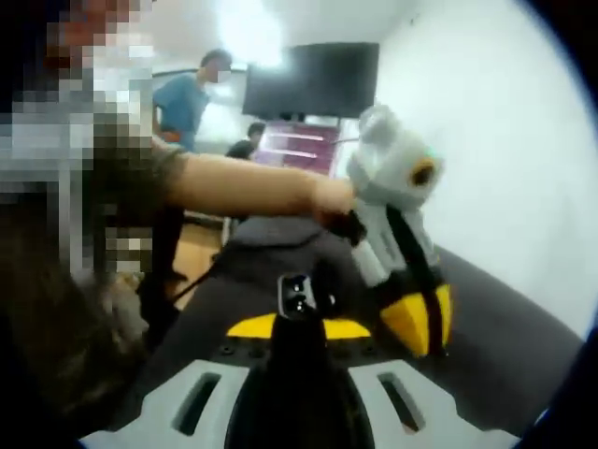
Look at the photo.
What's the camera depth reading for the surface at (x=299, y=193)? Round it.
About 23 cm

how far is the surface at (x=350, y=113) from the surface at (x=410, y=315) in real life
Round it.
About 69 cm

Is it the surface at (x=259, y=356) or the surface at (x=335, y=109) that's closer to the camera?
The surface at (x=259, y=356)

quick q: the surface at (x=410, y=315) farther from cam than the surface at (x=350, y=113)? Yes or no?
No

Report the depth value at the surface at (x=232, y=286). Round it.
About 17 cm

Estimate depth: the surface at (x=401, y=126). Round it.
About 12 cm

